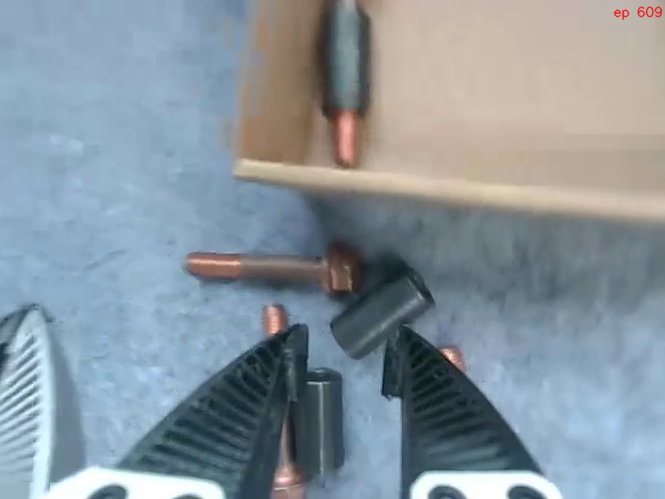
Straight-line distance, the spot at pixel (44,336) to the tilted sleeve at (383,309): 11.1 centimetres.
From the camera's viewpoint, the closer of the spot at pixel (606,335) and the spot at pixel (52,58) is the spot at pixel (606,335).
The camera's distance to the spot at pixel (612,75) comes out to 14.8 centimetres.
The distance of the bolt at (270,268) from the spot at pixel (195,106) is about 7.8 centimetres.
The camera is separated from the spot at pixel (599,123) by 15.0 centimetres.
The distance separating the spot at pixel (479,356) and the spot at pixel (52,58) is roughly 23.4 centimetres.
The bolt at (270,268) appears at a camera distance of 17.9 centimetres.
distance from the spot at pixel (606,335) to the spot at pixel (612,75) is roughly 8.3 centimetres
